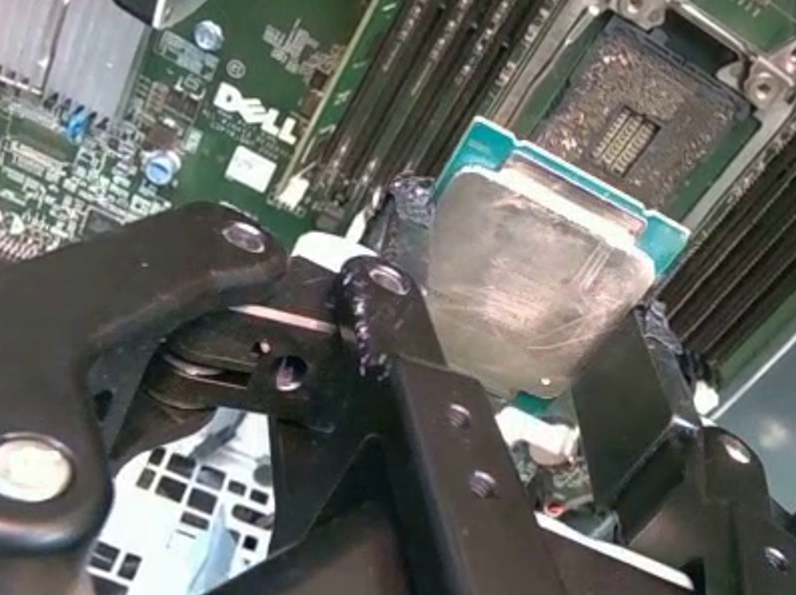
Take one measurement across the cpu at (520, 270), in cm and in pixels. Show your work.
True span ≈ 4.0 cm
Edge pixels: (431, 221), (615, 324)
Apparent span = √((615 − 431)² + (324 − 221)²) = 211 px
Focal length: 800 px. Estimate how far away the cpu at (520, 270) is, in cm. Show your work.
Distance from the camera = focal length × true span / apparent span = 800 × 4.0 / 211 = 15.2 cm
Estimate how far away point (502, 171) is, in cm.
13.6
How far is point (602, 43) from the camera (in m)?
0.224
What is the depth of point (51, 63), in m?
0.224
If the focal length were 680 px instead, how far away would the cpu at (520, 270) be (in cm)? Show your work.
Distance from the camera = focal length × true span / apparent span = 680 × 4.0 / 211 = 12.9 cm
